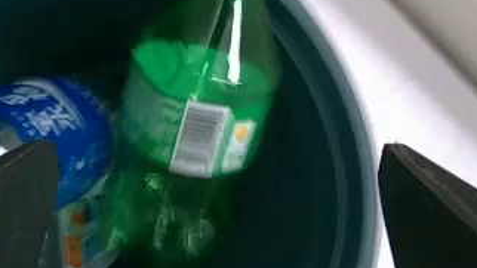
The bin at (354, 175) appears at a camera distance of 0.283 m.
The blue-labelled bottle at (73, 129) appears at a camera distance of 0.254 m.
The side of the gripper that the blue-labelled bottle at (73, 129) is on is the left.
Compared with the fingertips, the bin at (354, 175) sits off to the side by 0.062 m right.
